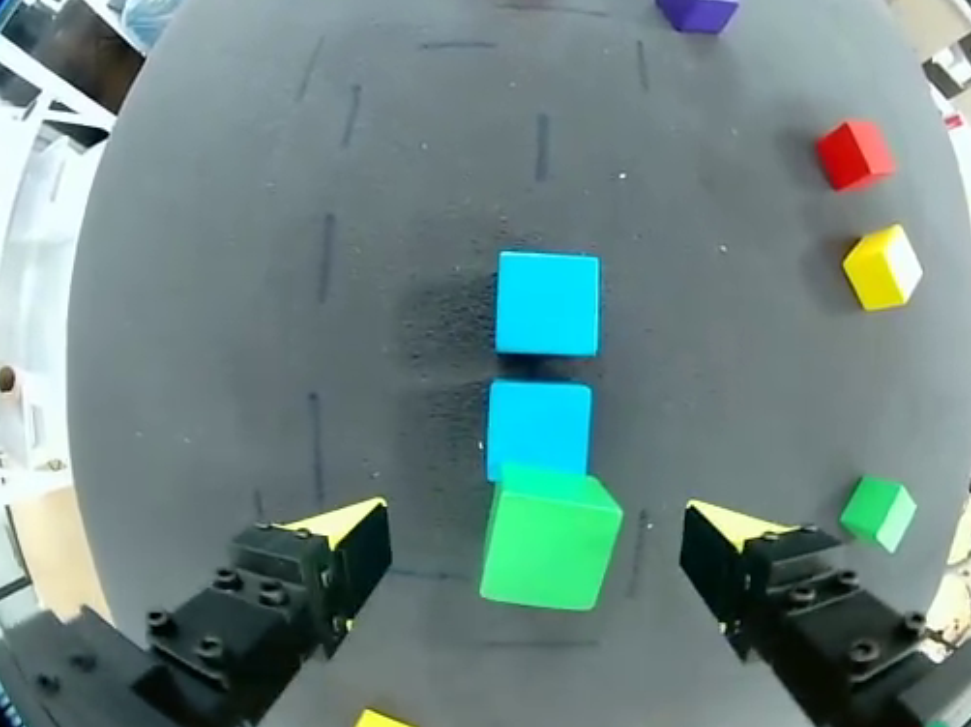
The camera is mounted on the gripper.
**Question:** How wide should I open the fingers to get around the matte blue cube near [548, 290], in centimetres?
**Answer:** approx. 3.0 cm

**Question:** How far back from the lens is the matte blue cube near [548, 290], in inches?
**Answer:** approx. 4.7 in

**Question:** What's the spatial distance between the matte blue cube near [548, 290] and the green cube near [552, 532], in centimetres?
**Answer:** approx. 6.8 cm

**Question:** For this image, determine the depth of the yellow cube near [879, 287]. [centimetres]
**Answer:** approx. 14.5 cm

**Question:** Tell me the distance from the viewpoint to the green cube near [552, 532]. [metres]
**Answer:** approx. 0.090 m

